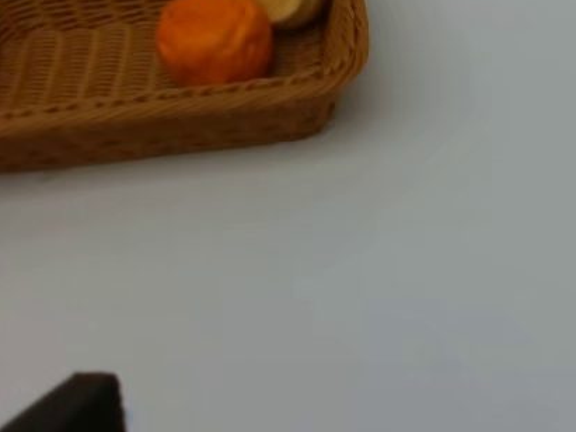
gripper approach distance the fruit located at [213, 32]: 42.7 cm.
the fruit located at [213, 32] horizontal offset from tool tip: 11.9 cm to the left.
